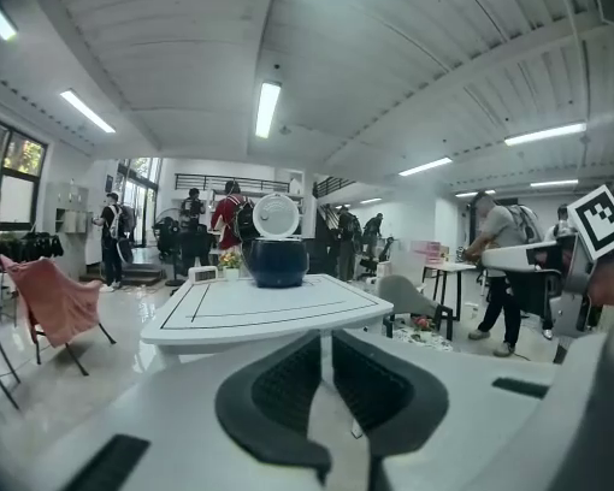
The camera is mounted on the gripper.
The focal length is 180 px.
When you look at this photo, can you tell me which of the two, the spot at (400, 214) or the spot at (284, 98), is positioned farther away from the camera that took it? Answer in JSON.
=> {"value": "spot at (400, 214)"}
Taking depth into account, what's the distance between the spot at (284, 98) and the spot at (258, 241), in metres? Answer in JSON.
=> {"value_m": 2.34}
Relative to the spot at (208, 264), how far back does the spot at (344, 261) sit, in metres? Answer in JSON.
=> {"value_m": 0.94}
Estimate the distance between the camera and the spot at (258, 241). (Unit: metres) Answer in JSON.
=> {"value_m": 0.83}
